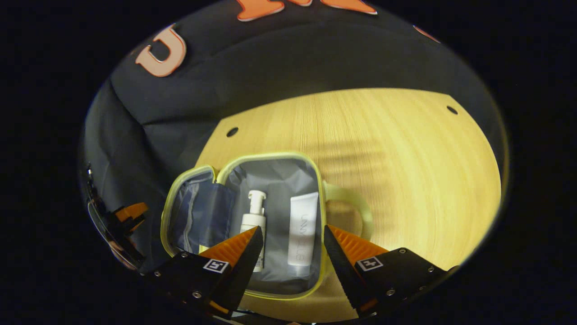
For the log: distance between the wooden table @ 383,149 and the white pump bottle @ 254,219? Measure in cm. Answer in JSON.

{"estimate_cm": 30.6}

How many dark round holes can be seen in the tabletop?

Two

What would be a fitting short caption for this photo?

Gripper reaching over an open case of toiletries

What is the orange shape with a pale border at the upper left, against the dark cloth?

It is a decorative letter U.

